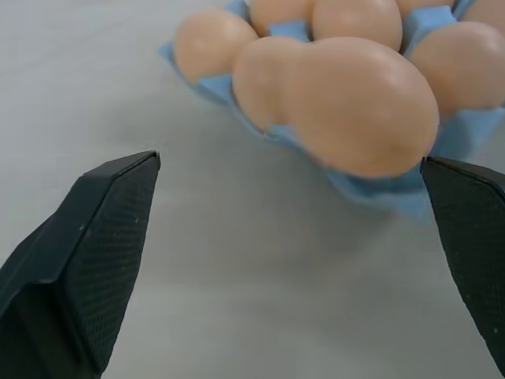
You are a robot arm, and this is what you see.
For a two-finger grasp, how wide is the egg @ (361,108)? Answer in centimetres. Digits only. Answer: 4.6
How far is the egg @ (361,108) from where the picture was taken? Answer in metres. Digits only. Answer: 0.106
